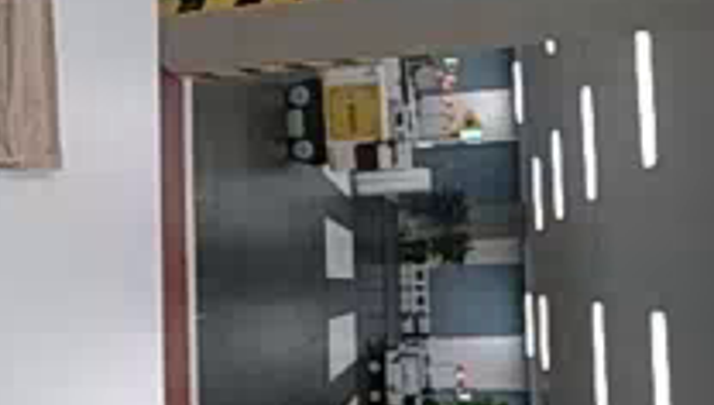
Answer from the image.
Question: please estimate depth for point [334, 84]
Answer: The z-distance from the camera to point [334, 84] is 526 centimetres.

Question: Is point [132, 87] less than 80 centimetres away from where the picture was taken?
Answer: yes

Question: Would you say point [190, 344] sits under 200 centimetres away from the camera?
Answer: no

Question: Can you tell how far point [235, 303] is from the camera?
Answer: Looking through the camera, point [235, 303] is about 376 centimetres away.

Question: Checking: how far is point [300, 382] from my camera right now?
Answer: The camera depth at point [300, 382] is 522 centimetres.

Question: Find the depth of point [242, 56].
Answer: The image puts point [242, 56] at a depth of 284 centimetres.

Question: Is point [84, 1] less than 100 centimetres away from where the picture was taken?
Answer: yes

